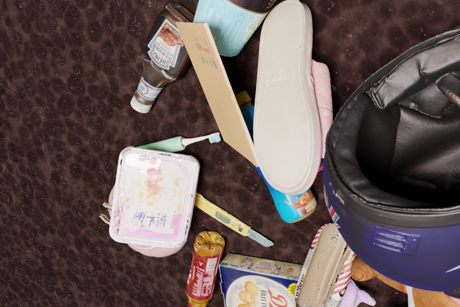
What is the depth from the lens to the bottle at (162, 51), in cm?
65.4
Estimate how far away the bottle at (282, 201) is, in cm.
62.1
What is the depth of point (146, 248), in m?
0.774
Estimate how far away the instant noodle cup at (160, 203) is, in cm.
70.7
